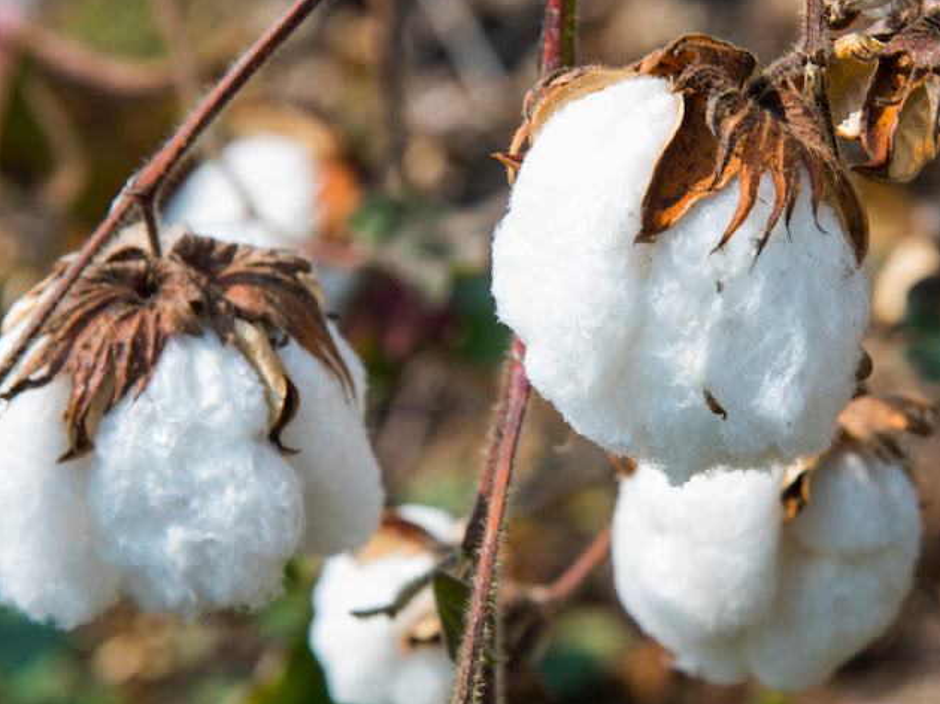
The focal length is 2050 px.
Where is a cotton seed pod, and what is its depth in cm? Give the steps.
Location: (682, 275)
Opposite edges: (554, 88), (804, 454)
Size in the image = √((804 − 554)² + (454 − 88)²) = 443 px
True size ≈ 7.4 cm
Distance from the camera = focal length × true size / size in the image = 2050 × 7.4 / 443 = 34.2 cm
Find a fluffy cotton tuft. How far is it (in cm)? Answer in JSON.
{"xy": [169, 485], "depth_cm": 37.5}
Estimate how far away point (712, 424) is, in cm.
34.1
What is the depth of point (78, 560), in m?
0.385
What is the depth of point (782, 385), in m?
0.338
